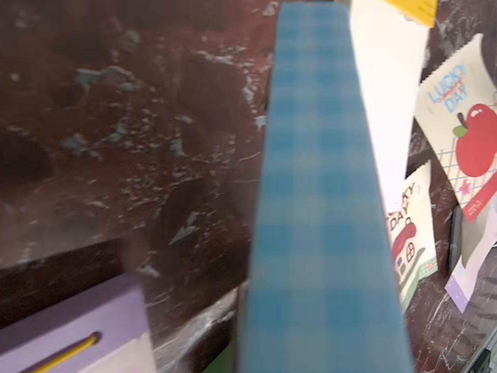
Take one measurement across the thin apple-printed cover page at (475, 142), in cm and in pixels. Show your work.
Physical size ~ 11.9 cm
Opposite edges: (443, 63), (496, 192)
Size in pixels = sqrt((496 - 443)**2 + (192 - 63)**2) = 139 px
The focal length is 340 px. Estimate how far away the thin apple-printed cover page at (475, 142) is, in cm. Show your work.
Distance from the camera = focal length * physical size / size in pixels = 340 * 11.9 / 139 = 29.1 cm
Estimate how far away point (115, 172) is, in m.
0.128
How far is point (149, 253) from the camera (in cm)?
14.3
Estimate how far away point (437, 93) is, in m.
0.293
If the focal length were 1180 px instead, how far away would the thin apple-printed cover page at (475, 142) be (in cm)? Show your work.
Distance from the camera = focal length * physical size / size in pixels = 1180 * 11.9 / 139 = 101.0 cm
